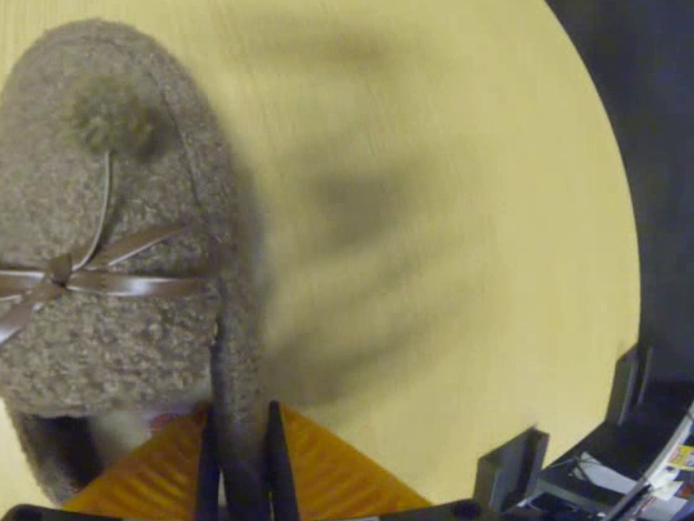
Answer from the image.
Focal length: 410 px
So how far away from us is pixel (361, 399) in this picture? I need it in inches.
I'd say 7.3 in.
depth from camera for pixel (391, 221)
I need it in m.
It's about 0.192 m away.
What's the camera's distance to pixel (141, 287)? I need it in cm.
The depth is 7.9 cm.
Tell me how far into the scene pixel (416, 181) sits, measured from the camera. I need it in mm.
Close to 198 mm.
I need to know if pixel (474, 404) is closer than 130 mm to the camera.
no
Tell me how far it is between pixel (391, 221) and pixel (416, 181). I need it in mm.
Just about 28 mm.
